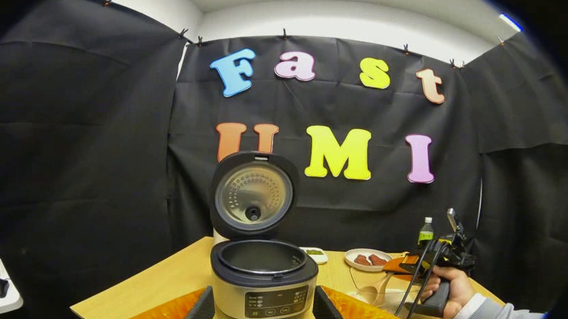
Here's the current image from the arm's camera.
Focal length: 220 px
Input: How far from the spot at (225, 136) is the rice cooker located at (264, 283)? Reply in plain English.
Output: The rice cooker located at (264, 283) and the spot at (225, 136) are 90.8 centimetres apart.
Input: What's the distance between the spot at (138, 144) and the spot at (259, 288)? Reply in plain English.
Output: The straight-line distance between the spot at (138, 144) and the spot at (259, 288) is 92.1 centimetres.
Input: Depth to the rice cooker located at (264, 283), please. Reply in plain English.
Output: The camera is separated from the rice cooker located at (264, 283) by 31.5 centimetres.
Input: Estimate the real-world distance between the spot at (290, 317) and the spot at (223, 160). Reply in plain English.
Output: The segment joining the spot at (290, 317) and the spot at (223, 160) has a length of 40.4 centimetres.
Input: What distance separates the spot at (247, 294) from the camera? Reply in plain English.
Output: The photo places the spot at (247, 294) at a depth of 30.3 centimetres.
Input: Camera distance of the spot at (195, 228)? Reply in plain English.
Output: Seen from the camera, the spot at (195, 228) lies at a depth of 100.7 centimetres.
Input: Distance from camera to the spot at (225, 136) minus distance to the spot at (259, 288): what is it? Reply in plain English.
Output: Compared with the spot at (259, 288), the spot at (225, 136) is farther from the lens by 79.0 centimetres.
